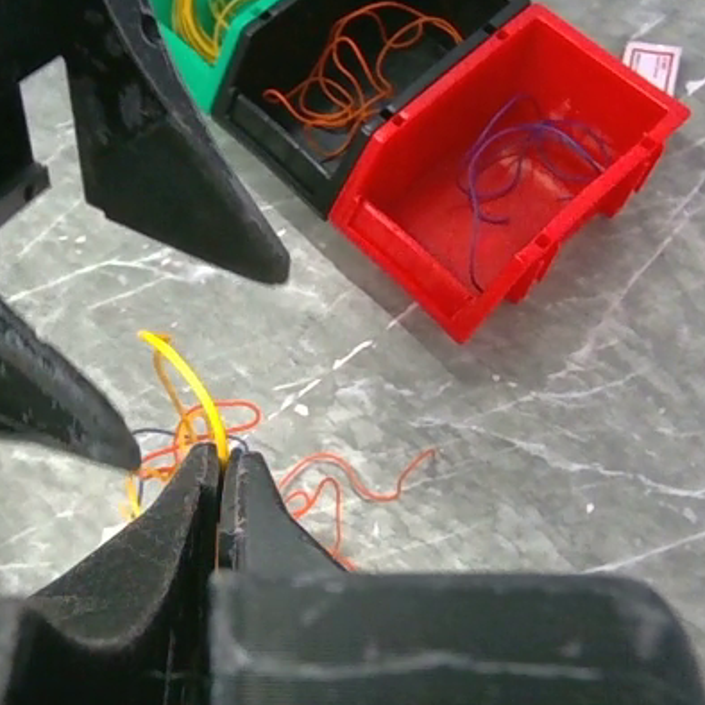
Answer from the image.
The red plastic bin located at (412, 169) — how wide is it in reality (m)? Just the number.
0.122
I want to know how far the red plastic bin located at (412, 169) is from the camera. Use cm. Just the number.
50.8
